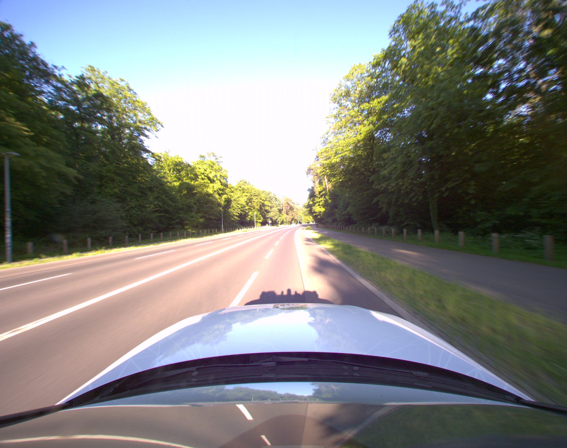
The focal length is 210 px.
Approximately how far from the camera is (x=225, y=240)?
20418mm

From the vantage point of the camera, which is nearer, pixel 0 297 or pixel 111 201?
pixel 0 297

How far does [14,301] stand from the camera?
4.46 m

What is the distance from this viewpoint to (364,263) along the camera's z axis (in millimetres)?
7507

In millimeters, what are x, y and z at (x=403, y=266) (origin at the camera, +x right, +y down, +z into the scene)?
(3769, 1395, 6874)

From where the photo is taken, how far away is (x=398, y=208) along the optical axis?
1672 centimetres

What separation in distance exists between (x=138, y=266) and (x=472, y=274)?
10.9m

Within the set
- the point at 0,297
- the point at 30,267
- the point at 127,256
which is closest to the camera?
the point at 0,297

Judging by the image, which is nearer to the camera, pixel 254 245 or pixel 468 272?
pixel 468 272

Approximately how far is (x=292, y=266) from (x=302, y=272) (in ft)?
3.02

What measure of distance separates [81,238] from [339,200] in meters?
36.3

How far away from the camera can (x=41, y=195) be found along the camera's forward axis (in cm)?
1459

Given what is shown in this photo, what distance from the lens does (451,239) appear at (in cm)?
1168

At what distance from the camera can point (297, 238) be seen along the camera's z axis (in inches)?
886

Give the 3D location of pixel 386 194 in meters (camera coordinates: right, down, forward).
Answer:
(7.81, -2.19, 16.70)

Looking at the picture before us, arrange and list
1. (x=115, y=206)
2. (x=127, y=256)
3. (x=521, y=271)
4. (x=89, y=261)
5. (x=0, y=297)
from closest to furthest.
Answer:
(x=0, y=297), (x=521, y=271), (x=89, y=261), (x=127, y=256), (x=115, y=206)

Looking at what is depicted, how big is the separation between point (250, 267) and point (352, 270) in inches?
138

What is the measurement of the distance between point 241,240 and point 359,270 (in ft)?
48.7

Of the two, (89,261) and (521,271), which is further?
(89,261)

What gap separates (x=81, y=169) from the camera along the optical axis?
777 inches

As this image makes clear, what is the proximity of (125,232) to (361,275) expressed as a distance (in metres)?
25.1

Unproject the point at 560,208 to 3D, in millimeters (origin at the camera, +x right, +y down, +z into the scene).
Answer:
(9661, -504, 7509)

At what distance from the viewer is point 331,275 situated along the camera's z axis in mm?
6293
